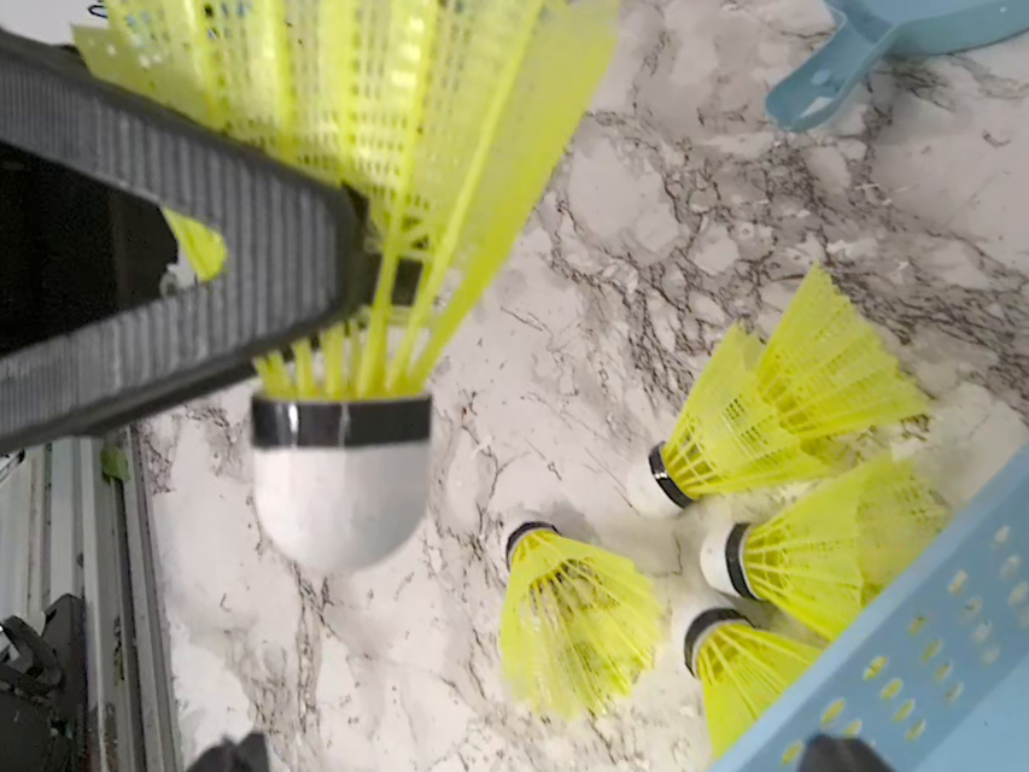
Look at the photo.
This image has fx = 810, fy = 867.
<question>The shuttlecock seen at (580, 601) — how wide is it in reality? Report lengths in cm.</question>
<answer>around 6.3cm</answer>
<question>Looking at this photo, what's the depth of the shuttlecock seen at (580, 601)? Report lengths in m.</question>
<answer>around 0.299m</answer>
